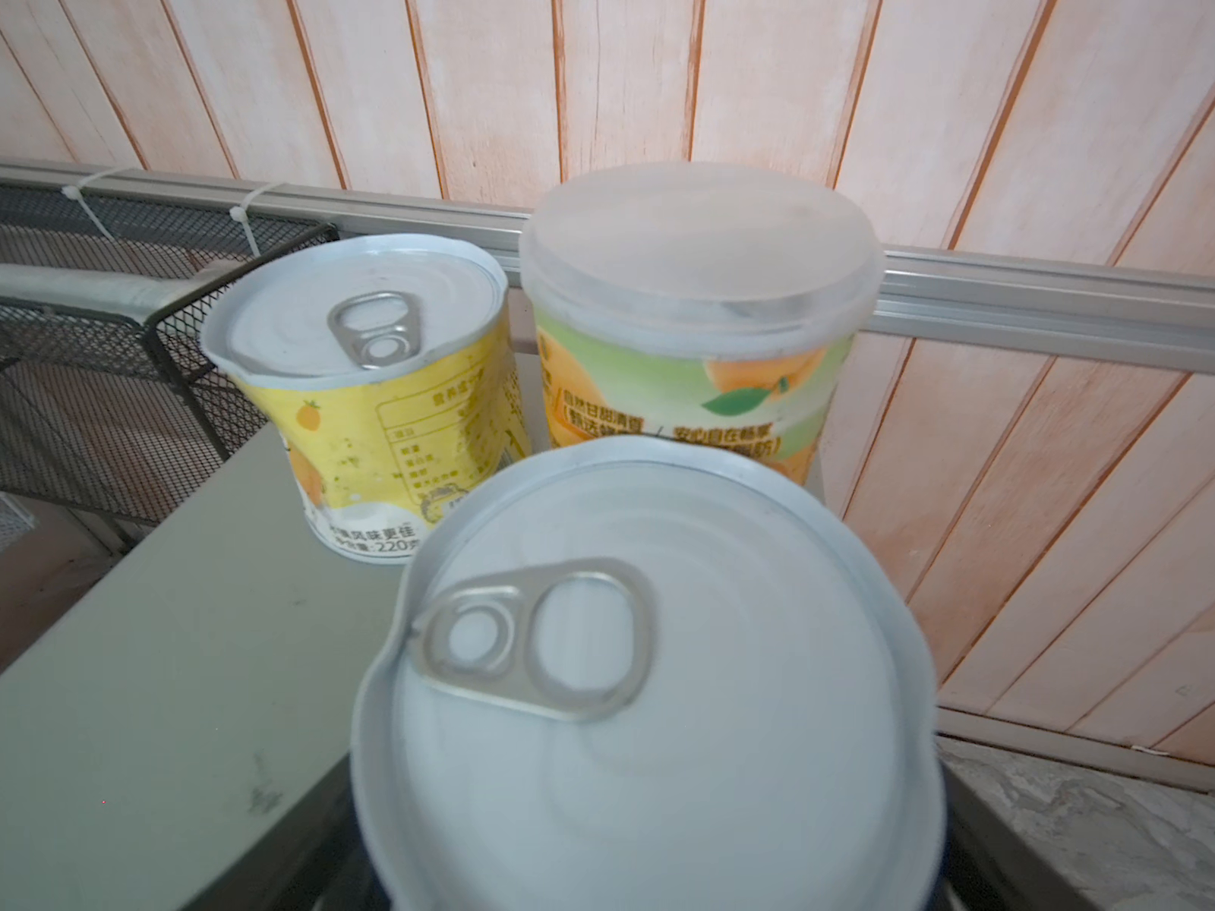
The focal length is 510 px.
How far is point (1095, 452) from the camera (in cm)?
31.4
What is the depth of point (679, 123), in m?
0.258
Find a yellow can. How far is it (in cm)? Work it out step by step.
Location: (360, 336)
Opposite edges: (284, 442), (503, 310)
Size in pixels = sqrt((503 - 284)^2 + (442 - 310)^2) = 256 px
Actual size ≈ 6.0 cm
Depth = focal length * actual size / size in pixels = 510 * 6.0 / 256 = 12.0 cm
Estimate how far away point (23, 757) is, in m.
0.113
